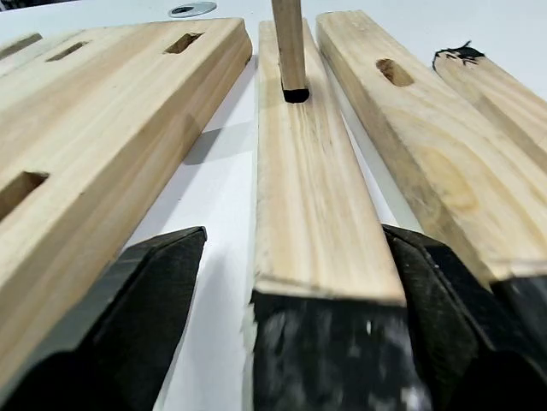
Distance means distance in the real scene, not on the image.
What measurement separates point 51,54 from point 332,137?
226 millimetres

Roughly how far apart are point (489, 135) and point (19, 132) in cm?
20.2

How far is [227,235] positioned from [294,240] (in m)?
0.042

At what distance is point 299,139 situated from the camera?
0.356 ft

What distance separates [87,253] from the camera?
0.092 metres

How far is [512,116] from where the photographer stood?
0.114m

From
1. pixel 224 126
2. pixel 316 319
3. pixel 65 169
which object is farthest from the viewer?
pixel 224 126

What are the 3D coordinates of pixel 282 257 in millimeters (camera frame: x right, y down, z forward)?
(0, 11, 74)

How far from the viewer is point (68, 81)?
5.89 inches

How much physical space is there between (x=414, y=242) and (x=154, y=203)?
0.373ft

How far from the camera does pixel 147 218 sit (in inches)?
4.74

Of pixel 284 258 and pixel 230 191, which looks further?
pixel 230 191

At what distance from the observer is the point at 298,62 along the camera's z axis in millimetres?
112

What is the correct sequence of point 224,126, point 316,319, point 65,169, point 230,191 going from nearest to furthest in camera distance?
point 316,319
point 65,169
point 230,191
point 224,126

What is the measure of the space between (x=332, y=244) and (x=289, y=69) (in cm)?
8.3

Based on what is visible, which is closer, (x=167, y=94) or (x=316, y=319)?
(x=316, y=319)

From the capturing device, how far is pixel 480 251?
0.071 m

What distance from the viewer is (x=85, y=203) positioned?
0.089 m

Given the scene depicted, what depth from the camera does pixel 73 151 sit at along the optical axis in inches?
4.04

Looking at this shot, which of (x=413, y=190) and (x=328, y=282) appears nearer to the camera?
(x=328, y=282)

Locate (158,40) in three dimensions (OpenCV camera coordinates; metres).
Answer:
(-0.086, -0.124, 0.181)

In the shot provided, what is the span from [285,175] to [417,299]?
5.7 centimetres

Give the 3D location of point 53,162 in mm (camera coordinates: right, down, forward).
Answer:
(-88, -21, 99)
